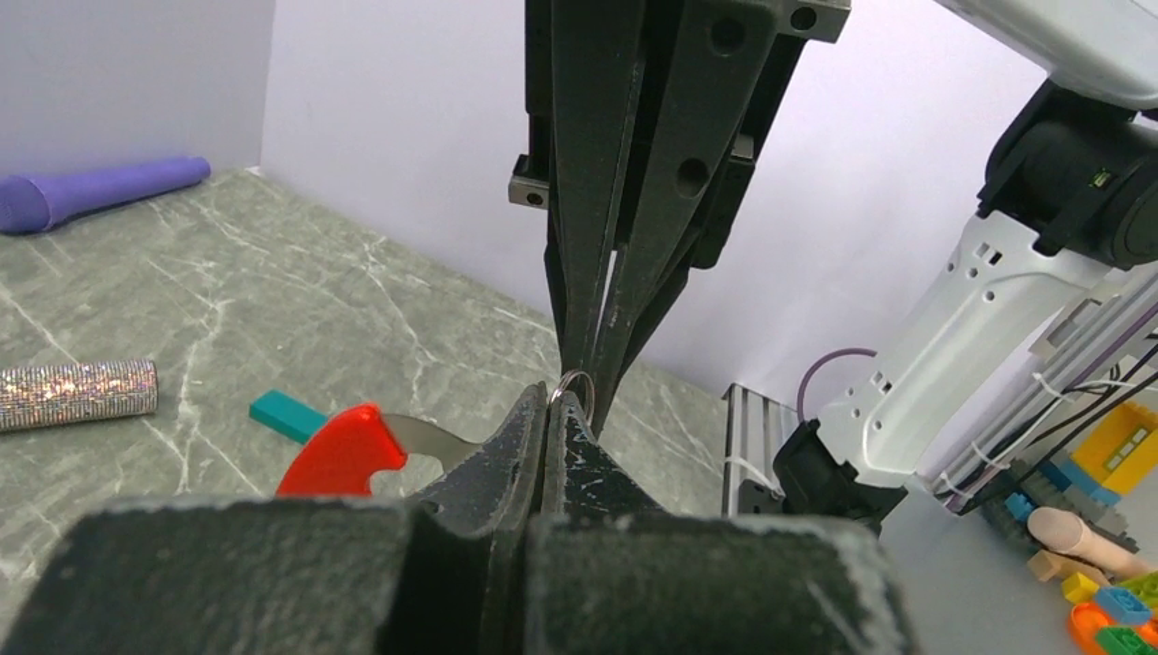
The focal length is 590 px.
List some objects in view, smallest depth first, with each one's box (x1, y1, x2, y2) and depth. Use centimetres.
- glittery cylinder: [0, 359, 158, 433], 36.4 cm
- blue toy block: [249, 390, 328, 445], 45.3 cm
- purple microphone: [0, 157, 210, 235], 51.1 cm
- blue toy block: [1094, 587, 1153, 626], 60.9 cm
- yellow toy block: [1061, 573, 1101, 605], 64.5 cm
- yellow toy block: [1071, 403, 1158, 495], 71.9 cm
- blue toy block: [1005, 493, 1036, 524], 72.1 cm
- blue toy block: [1058, 458, 1121, 506], 75.6 cm

